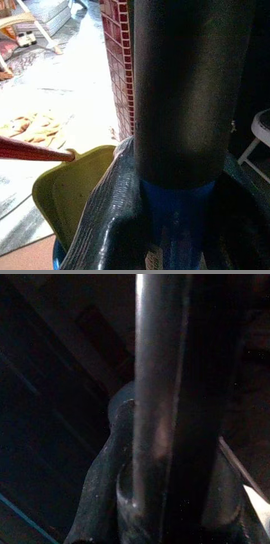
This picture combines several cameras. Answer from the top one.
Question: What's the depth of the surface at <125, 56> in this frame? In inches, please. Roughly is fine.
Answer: ~22 inches.

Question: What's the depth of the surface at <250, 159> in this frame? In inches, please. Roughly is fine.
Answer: ~32 inches.

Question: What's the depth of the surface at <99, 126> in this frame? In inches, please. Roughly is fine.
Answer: ~50 inches.

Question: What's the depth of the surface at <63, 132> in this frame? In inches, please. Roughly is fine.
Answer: ~50 inches.

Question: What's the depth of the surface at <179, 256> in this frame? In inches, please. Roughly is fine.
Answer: ~3 inches.

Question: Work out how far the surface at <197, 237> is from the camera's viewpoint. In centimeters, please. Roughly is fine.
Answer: ~7 centimeters.

